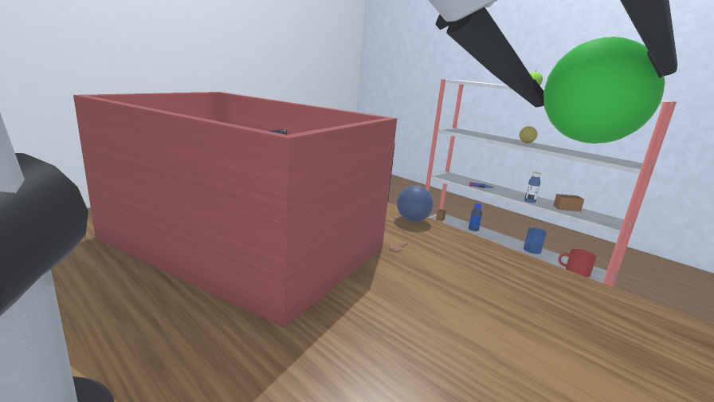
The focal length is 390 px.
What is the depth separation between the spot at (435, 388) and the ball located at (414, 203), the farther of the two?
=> about 14.6 inches
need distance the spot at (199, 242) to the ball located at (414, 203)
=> about 16.1 inches
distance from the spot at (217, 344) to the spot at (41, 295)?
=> about 8.1 inches
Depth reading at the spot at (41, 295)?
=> about 9.3 inches
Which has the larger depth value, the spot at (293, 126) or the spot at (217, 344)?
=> the spot at (293, 126)
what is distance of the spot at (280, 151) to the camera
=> about 15.2 inches
